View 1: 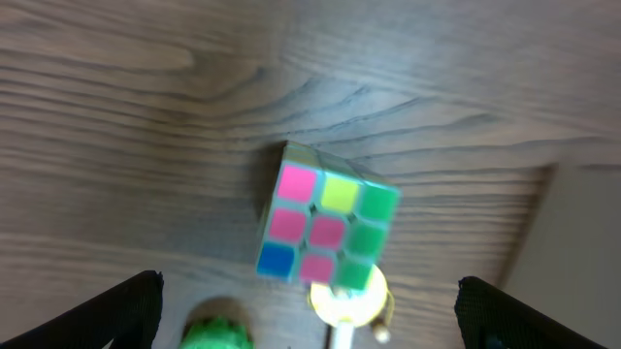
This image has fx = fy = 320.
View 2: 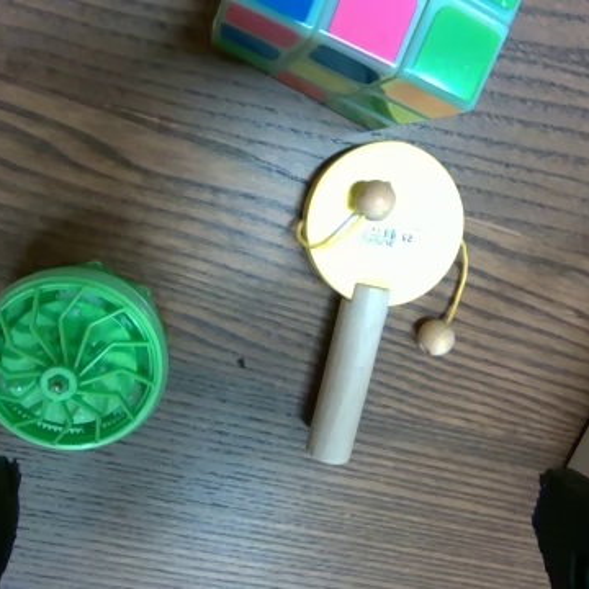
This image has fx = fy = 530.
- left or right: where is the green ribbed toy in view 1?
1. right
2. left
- 2. left
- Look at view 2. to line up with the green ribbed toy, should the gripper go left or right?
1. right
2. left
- 2. left
